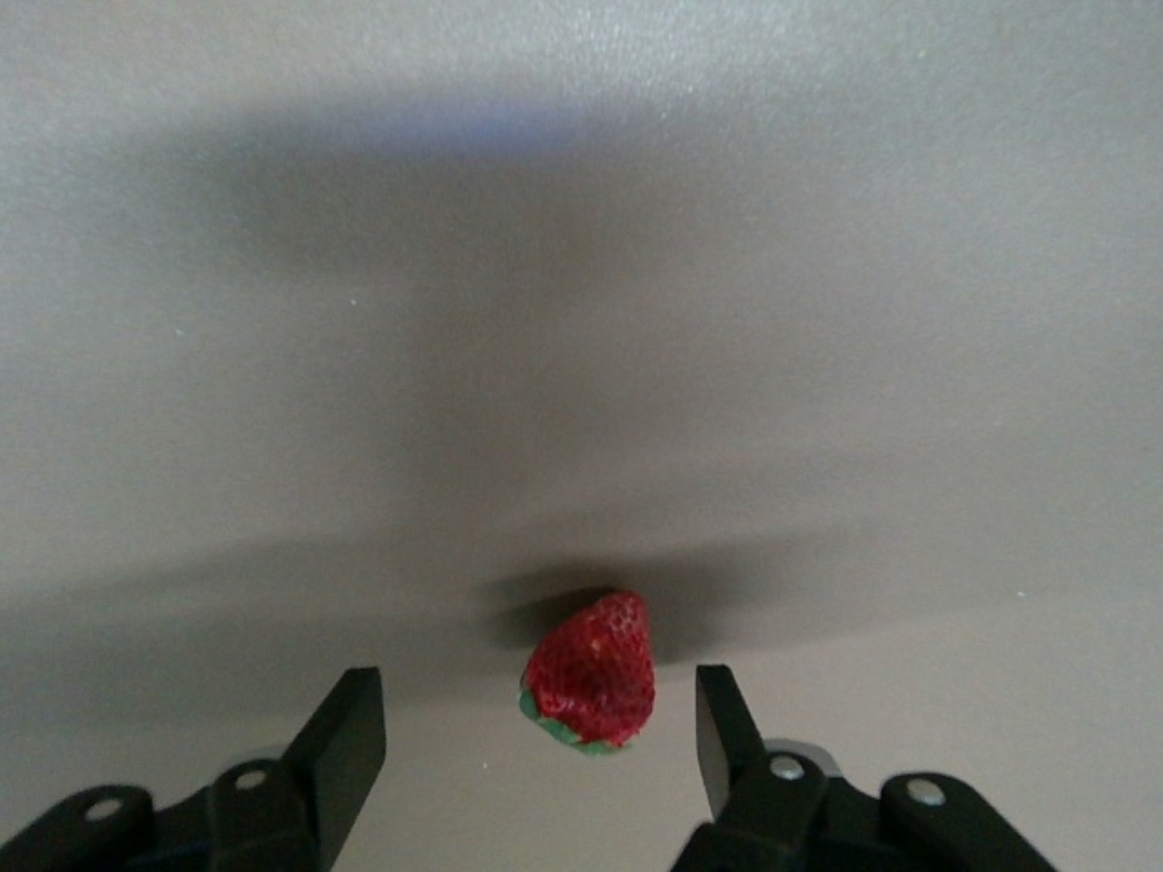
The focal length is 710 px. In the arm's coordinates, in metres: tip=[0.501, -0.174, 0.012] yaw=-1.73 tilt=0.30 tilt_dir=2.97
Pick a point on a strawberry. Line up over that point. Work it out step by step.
Strawberry: pixel (587, 682)
Where the gripper would land: (539, 694)
Error right in the image: about 0.012 m
Error up in the image: about 0.008 m
Image right, in the arm's axes = (cos(yaw), sin(yaw)) = (cos(-1.73), sin(-1.73)) = (-0.159, -0.987)
Image up, in the arm's axes = (-sin(yaw), cos(yaw)) = (0.987, -0.159)
Move = error right * image right + error up * image up = 0.012 * (-0.159, -0.987) + 0.008 * (0.987, -0.159) = (0.006, -0.013) m
Goal = tip + move = (0.501, -0.174) + (0.006, -0.013) = (0.507, -0.187) m
Length of the move = sqrt(0.006^2 + (-0.013)^2) = 0.014 m
Lined up to begin with (within 0.02 m)? 0.014 < 0.02, so yes
